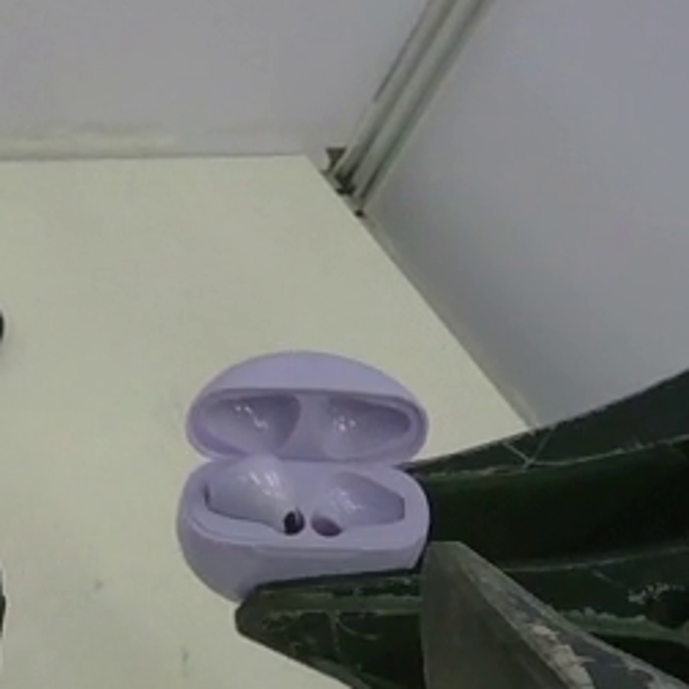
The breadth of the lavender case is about 4.1 cm.
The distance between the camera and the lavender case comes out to 20.4 cm.
